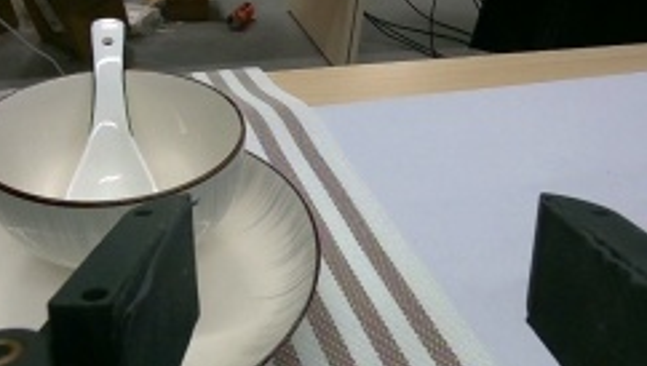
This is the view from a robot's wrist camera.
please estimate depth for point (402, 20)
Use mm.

2302

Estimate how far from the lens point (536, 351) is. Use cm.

26.8

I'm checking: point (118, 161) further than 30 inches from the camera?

No

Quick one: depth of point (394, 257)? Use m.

0.308

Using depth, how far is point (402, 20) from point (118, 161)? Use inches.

85.0

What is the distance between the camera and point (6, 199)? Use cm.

20.8

